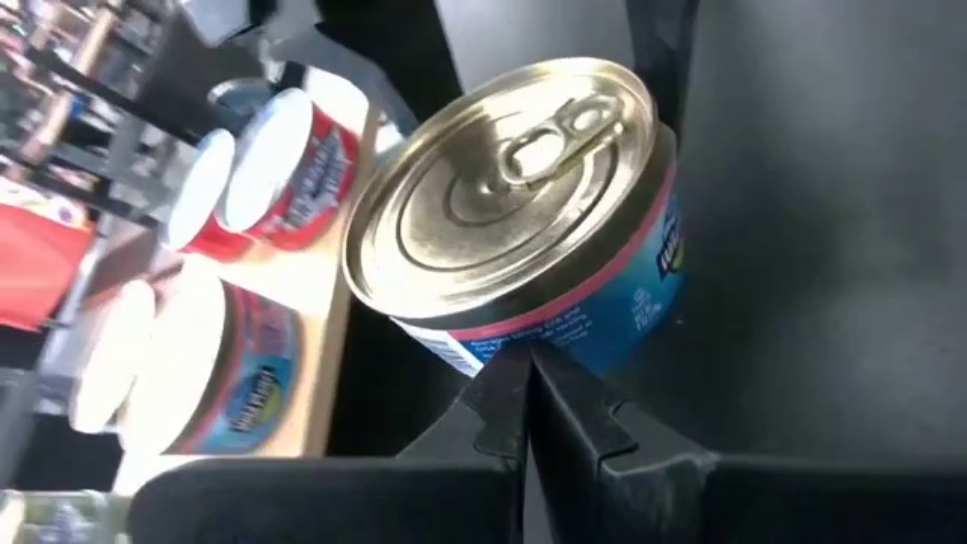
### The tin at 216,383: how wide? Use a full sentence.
Measured across, the tin at 216,383 comes to 6.7 centimeters.

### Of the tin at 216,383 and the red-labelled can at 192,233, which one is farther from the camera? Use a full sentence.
Looking at the red-labelled can at 192,233 and the tin at 216,383, the one further back is the red-labelled can.

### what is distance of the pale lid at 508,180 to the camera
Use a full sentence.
Seen from the camera, the pale lid at 508,180 lies at a depth of 11.5 centimeters.

